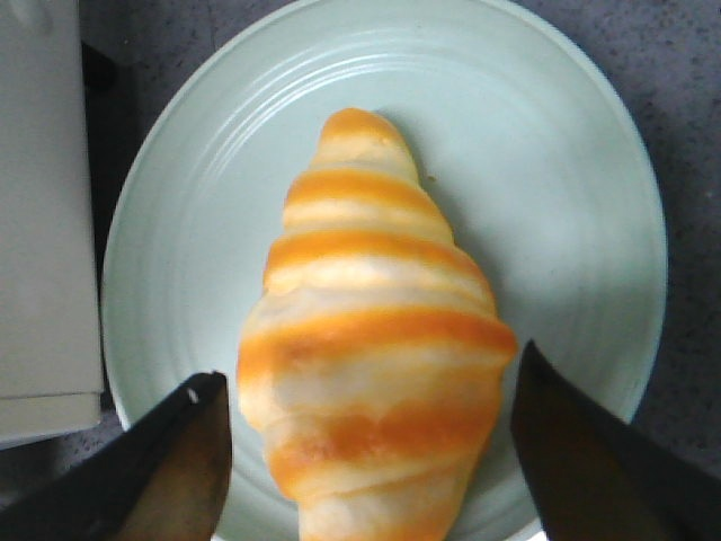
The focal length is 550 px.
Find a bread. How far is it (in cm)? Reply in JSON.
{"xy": [376, 344], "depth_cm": 13.6}
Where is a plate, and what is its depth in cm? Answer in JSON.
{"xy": [526, 143], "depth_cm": 18.4}
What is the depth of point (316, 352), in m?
0.14
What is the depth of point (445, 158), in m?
0.20
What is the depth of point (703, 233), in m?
0.17
